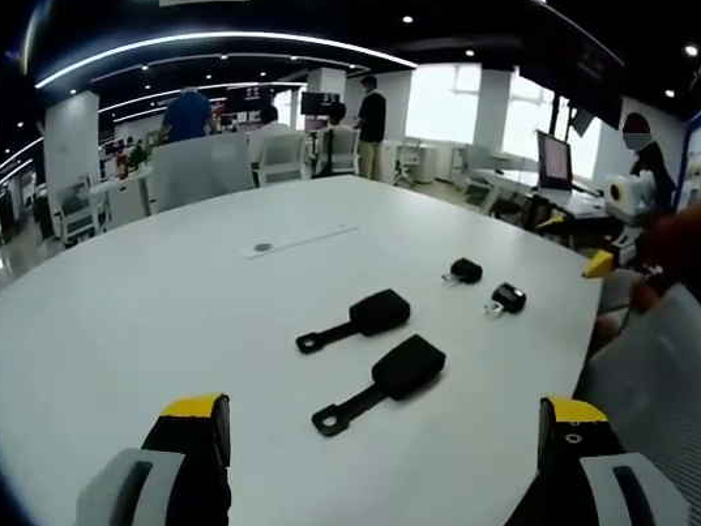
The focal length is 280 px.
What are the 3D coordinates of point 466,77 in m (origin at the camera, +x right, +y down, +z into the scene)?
(2.022, -3.419, 3.875)

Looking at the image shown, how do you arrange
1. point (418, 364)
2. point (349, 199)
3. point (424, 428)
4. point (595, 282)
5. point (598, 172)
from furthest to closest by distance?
point (598, 172) → point (349, 199) → point (595, 282) → point (418, 364) → point (424, 428)

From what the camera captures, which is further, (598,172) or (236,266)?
(598,172)

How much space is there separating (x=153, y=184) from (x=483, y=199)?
262.0cm

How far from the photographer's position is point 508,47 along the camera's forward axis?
2.901 metres

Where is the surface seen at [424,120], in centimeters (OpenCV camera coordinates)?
(141.4, -283.4, 480.2)

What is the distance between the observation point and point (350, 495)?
0.166 metres

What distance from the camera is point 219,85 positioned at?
504.2 centimetres

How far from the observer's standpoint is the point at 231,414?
0.230 m

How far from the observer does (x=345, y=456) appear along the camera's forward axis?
0.200m

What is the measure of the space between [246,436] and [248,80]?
7.471 m

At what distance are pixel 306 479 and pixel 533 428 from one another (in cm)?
22.8

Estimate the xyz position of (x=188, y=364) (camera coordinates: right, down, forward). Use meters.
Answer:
(-0.201, 0.122, 0.279)

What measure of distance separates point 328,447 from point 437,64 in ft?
19.323

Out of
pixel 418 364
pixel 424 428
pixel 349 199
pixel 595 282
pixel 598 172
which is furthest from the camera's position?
pixel 598 172

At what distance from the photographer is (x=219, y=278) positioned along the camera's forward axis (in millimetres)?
447

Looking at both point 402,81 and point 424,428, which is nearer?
point 424,428

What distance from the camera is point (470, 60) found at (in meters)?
3.672

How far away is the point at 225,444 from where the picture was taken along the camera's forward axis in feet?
0.251

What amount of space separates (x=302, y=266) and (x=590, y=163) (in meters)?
4.455

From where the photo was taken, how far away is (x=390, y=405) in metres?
0.249

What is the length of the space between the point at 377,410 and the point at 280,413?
0.097m

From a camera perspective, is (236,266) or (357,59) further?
(357,59)
